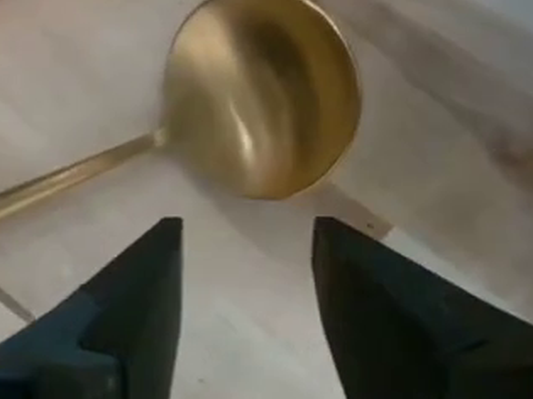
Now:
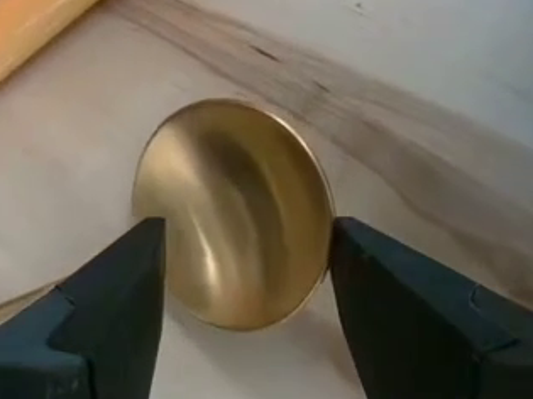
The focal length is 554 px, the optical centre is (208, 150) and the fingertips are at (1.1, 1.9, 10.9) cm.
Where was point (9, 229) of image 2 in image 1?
[34, 107]
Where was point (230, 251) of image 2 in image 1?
[265, 129]
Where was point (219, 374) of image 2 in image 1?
[243, 238]
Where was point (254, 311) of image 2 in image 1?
[282, 182]
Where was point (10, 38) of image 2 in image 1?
out of view
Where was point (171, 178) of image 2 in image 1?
[208, 62]
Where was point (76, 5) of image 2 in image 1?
out of view
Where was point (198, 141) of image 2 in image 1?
[237, 25]
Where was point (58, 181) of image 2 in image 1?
[81, 61]
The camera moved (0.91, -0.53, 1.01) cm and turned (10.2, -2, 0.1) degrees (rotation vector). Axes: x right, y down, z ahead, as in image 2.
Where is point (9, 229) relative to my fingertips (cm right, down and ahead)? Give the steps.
Same point in image 1: (34, 107)
Lens distortion: small
With the camera's turn undone = (34, 107) rotated by (-10.2, 2, -0.1) degrees = (55, 206)
Shift in x = 55 - 9 = 46 px
Pixels from centre = 55 - 208 = -153 px
Depth = (focal length * move right - pixels from centre * move ahead) / shift = (554 * 0.91 - (-153) * 1.01) / 46 = (504.14 - (-154.53)) / 46 = 658.67 / 46 = 14.3 cm
Right of the camera = (x - centre x) * depth / focal length = (9 - 208) * 14.3 / 554 = -5.1 cm
Down from the camera = (y - centre y) * depth / focal length = (229 - 150) * 14.3 / 554 = 2.0 cm
From the fingertips = (right, down, depth) - fingertips = (-5.1, 2.0, 14.3) - (1.1, 1.9, 10.9) = (-6.2, 0.1, 3.4) cm
Between the fingers? no
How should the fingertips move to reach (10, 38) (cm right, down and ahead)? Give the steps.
Same point in image 1: out of view, so can't triangulate
Depth by eye: about 14.2 cm
Right of the camera = (x - centre x) * depth / focal length = (10 - 208) * 14.2 / 554 = -5.1 cm
Down from the camera = (y - centre y) * depth / focal length = (38 - 150) * 14.2 / 554 = -2.9 cm
From the fingertips = (right, down, depth) - fingertips = (-5.1, -2.9, 14.2) - (1.1, 1.9, 10.9) = (-6.2, -4.8, 3.3) cm
Between the fingers? no
